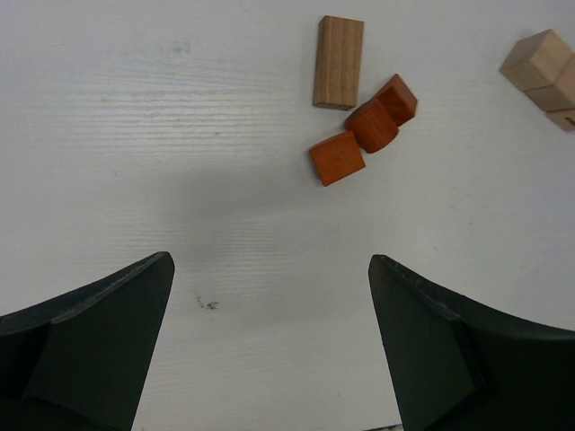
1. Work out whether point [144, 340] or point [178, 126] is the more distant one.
Point [178, 126]
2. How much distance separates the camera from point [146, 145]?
Approx. 242 mm
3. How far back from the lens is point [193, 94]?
Approx. 243 mm
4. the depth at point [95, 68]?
Approx. 227 mm
